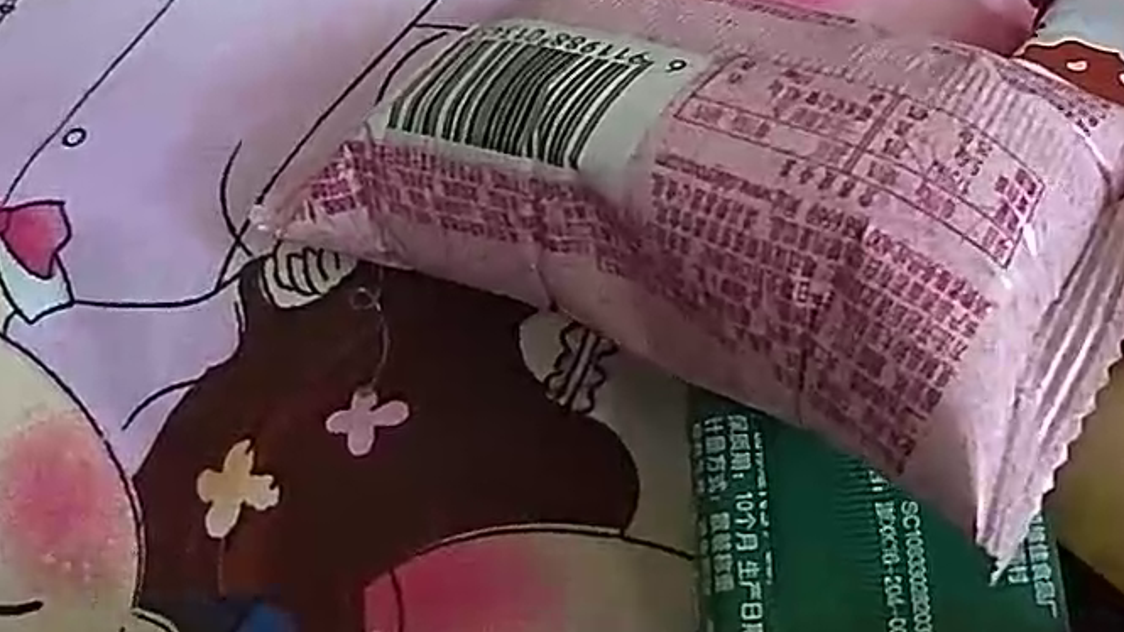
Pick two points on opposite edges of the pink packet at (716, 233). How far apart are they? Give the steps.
Physical size ≈ 4.4 cm
Endpoints: (658, 365), (815, 10)
Size in pixels = sqrt((815 - 658)^2 + (365 - 10)^2) = 388 px
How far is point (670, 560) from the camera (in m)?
0.138
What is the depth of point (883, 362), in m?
0.092
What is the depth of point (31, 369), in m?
0.134
